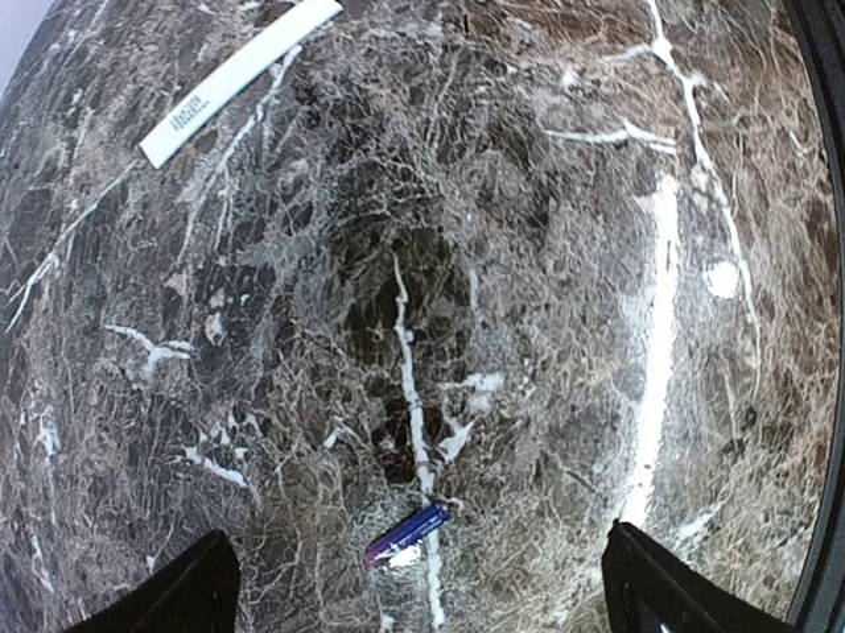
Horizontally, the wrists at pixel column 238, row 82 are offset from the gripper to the left.
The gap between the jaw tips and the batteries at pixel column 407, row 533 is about 95 millimeters.
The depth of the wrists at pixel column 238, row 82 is 234 millimeters.
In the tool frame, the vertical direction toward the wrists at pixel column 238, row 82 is up.
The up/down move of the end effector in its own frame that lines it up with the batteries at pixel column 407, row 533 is 70 millimeters down.
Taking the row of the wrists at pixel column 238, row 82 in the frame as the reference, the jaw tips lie below it.
